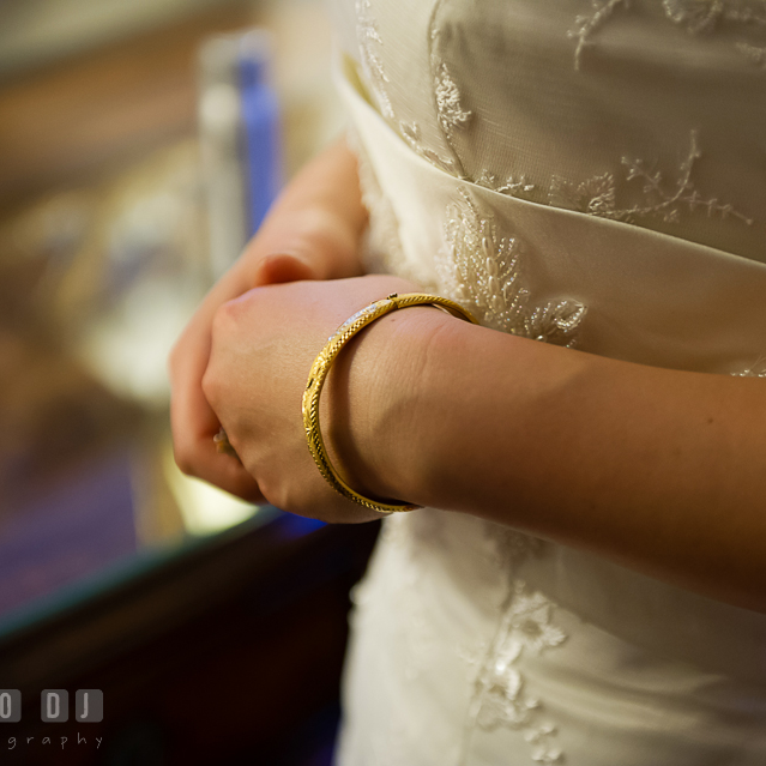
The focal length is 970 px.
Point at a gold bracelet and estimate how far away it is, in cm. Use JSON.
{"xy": [327, 365], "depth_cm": 26.9}
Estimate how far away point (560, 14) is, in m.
0.257
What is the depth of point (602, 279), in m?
0.285
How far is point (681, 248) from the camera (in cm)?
27.1
